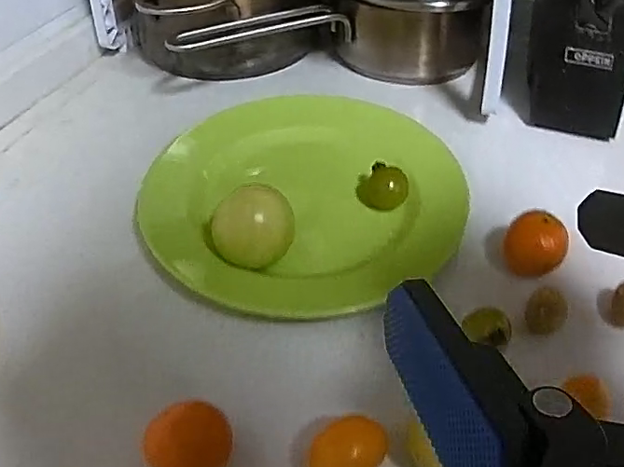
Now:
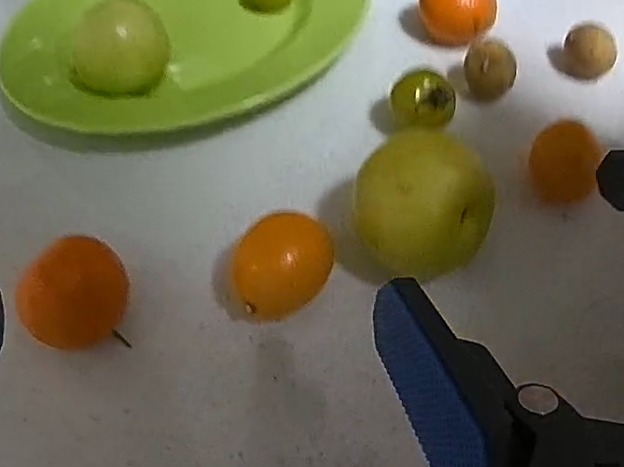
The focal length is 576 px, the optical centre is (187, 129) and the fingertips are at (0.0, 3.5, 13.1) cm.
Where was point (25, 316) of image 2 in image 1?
[147, 449]
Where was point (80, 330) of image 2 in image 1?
out of view
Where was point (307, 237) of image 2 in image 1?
[371, 436]
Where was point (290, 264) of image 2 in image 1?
[355, 455]
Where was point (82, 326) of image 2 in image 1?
[189, 464]
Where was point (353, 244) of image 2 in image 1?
[402, 445]
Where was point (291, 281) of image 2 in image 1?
out of view
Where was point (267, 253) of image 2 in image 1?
[339, 444]
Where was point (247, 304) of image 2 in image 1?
out of view
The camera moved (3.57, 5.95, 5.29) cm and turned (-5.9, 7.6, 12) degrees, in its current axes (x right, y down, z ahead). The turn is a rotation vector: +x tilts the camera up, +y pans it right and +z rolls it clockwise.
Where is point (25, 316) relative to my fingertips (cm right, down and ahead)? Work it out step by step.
Match in image 1: (147, 449)
Lens distortion: too large to triangulate
Depth by eye ≈ 17.9 cm
Right of the camera ≈ -5.4 cm
Down from the camera ≈ 6.2 cm
Offset = (right, down, depth) - fingertips = (-5.4, 6.2, 17.9) - (0.0, 3.5, 13.1) = (-5.4, 2.7, 4.8) cm
Is that point where the fingertips would close? no
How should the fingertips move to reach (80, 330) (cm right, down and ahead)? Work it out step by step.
Match in image 1: out of view, so can't triangulate
Depth by eye ≈ 17.8 cm
Right of the camera ≈ -3.5 cm
Down from the camera ≈ 6.6 cm
Offset = (right, down, depth) - fingertips = (-3.5, 6.6, 17.8) - (0.0, 3.5, 13.1) = (-3.5, 3.1, 4.7) cm
Is that point where the fingertips would close? no
